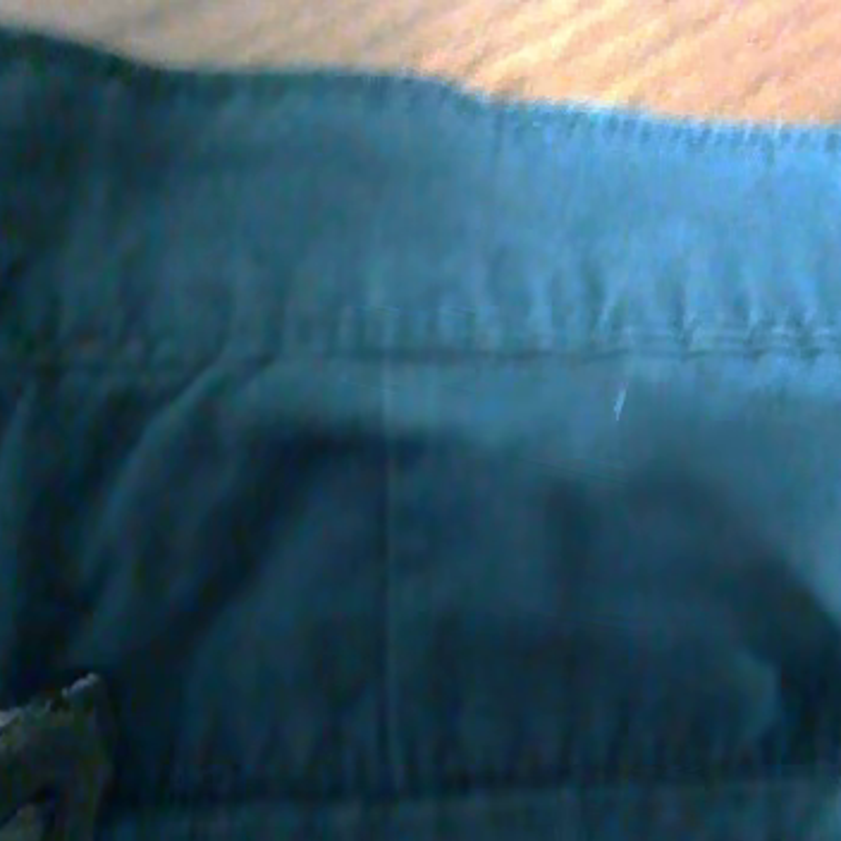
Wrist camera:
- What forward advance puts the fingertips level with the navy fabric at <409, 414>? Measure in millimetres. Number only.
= 25
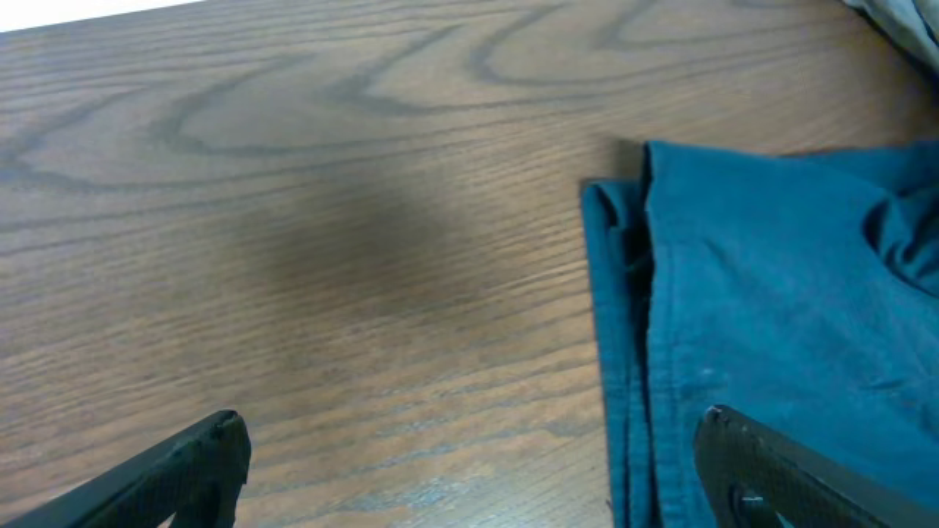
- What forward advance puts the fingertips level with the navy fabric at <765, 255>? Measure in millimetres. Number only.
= 204
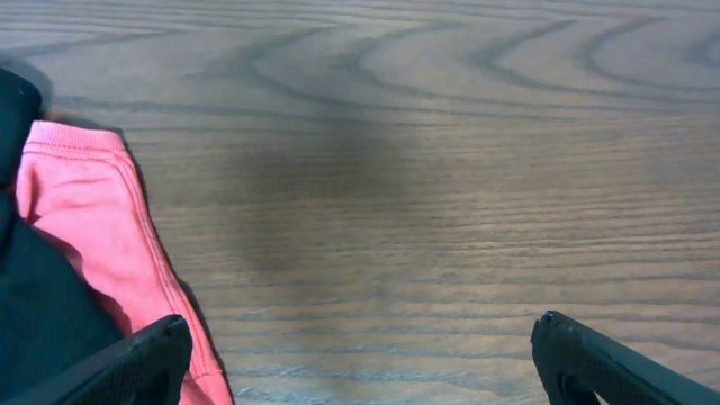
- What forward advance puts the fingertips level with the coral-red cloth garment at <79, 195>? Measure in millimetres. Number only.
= 140
